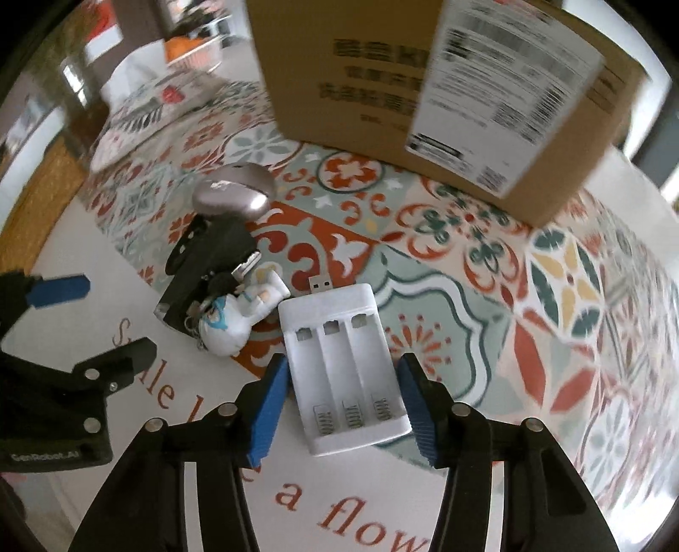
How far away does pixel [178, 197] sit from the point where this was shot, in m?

0.185

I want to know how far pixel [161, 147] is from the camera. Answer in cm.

22.9

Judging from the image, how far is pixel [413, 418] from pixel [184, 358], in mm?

130

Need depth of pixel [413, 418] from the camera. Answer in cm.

8.7

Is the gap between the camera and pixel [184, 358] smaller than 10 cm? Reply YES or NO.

NO.

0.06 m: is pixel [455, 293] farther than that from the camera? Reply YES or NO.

YES.

